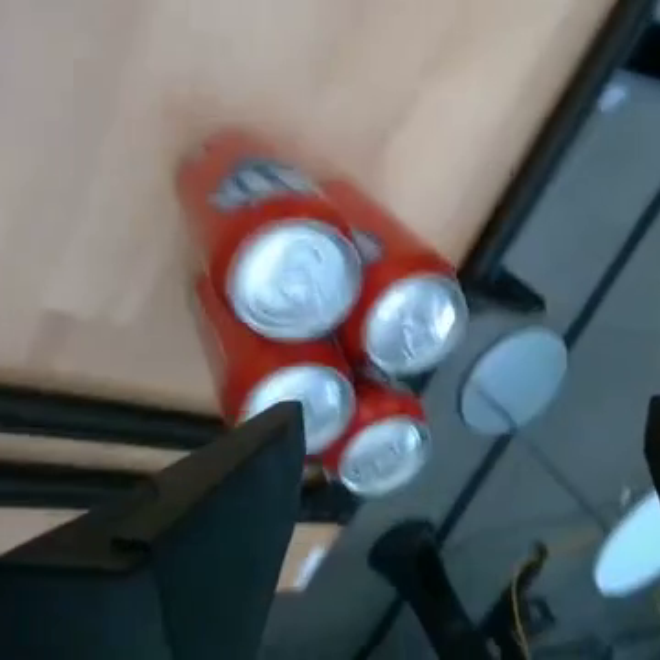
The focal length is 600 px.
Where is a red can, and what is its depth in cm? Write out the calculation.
Pixel: (275, 248)
Edges: (209, 275), (324, 199)
Apparent size = sqrt((324 - 209)^2 + (275 - 199)^2) = 138 px
Physical size: about 5.9 cm
Depth = focal length * physical size / apparent size = 600 * 5.9 / 138 = 25.7 cm
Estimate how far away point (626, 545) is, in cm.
153.1
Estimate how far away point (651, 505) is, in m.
1.479
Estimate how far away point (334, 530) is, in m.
0.554
